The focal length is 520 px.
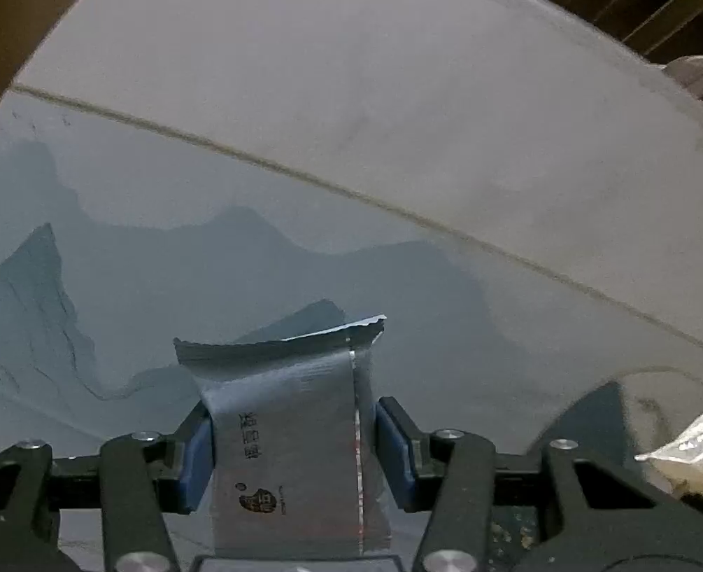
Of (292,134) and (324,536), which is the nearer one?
(324,536)

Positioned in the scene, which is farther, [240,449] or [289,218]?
[289,218]

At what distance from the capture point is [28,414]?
0.641ft

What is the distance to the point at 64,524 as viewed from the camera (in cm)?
18.9

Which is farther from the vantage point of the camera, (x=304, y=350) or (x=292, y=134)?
(x=292, y=134)

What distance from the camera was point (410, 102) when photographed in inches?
10.34

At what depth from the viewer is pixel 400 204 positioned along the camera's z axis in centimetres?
25.1

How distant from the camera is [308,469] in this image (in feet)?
0.438

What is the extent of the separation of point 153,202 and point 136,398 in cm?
8.9

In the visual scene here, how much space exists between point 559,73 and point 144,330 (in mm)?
279

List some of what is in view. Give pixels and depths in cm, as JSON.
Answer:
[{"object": "grey foil snack packet", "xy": [289, 436], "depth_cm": 13.4}, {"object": "pale tabletop", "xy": [373, 51], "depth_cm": 26.4}, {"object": "blue-grey mountain-print mat", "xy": [37, 267], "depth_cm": 20.7}]

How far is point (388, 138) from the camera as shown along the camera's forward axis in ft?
0.839

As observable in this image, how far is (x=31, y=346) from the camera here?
0.659 feet

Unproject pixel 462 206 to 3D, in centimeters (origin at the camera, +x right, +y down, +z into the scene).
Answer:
(5.6, -3.9, 25.8)

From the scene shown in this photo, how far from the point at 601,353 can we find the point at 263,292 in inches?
7.23

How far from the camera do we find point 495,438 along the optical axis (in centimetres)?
24.2

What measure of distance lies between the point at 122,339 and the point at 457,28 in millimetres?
249

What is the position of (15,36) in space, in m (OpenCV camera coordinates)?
(-0.781, -0.604, 0.955)
